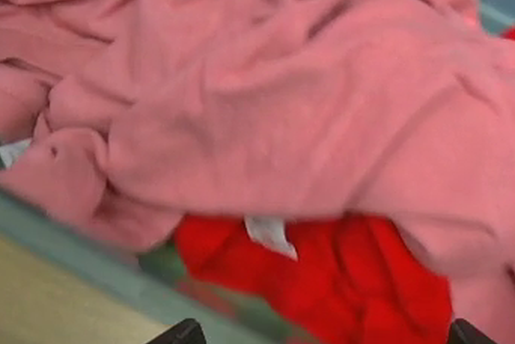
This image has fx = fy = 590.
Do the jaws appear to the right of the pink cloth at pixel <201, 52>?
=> yes
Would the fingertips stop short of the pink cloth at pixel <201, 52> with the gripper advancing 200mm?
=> no
